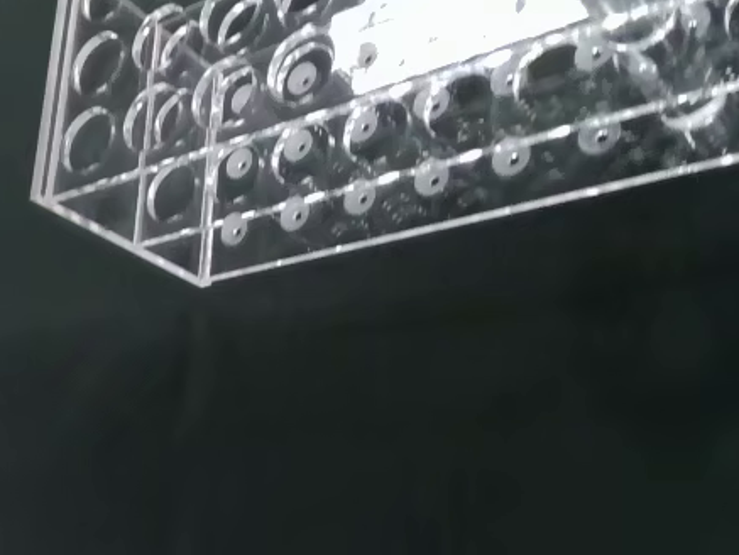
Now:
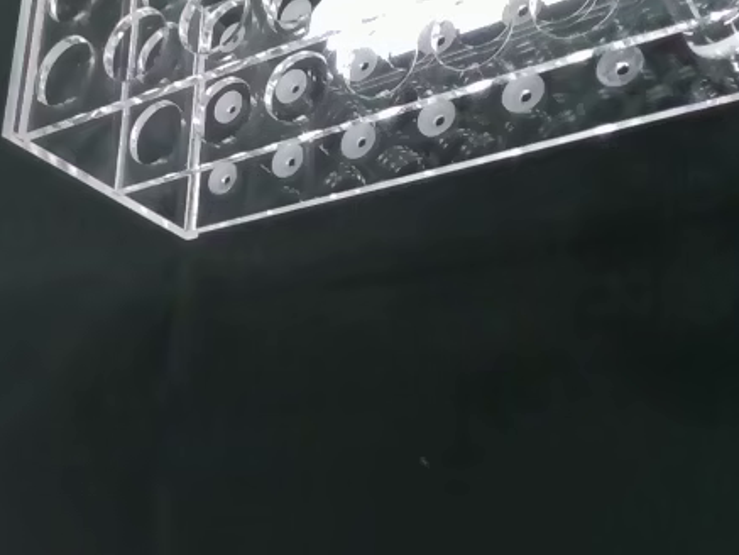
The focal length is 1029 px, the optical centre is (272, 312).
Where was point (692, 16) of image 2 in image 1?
[662, 96]
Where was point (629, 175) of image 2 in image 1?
[610, 235]
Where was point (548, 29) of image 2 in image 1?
[531, 106]
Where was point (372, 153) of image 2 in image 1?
[374, 208]
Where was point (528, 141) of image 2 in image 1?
[518, 199]
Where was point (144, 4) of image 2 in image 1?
[160, 79]
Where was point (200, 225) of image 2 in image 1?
[213, 274]
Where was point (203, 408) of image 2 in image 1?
[217, 448]
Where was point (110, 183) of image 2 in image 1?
[129, 238]
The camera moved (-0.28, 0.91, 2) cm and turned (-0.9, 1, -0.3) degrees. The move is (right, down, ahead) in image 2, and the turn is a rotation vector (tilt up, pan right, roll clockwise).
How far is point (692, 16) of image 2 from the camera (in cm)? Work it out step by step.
Same point in image 1: (662, 96)
Lens distortion: small
Corrected for the turn = (662, 96) rotated by (0.9, -1, 0.3) degrees = (644, 83)
Parallax in y = 83 - 16 = 67 px
Pixels from centre = 83 - 312 = -229 px
Depth = (focal length · move down - pixels from centre · move ahead) / parallax = (1029 · 0.91 - (-229) · 2) / 67 = (936.39 - (-458)) / 67 = 1394.39 / 67 = 20.8 cm
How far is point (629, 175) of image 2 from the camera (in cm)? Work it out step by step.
Same point in image 1: (610, 235)
Lens distortion: small
Corrected for the turn = (610, 235) rotated by (0.9, -1, 0.3) degrees = (591, 221)
Parallax in y = 221 - 175 = 46 px
Pixels from centre = 221 - 312 = -91 px
Depth = (focal length · move down - pixels from centre · move ahead) / parallax = (1029 · 0.91 - (-91) · 2) / 46 = (936.39 - (-182)) / 46 = 1118.39 / 46 = 24.3 cm
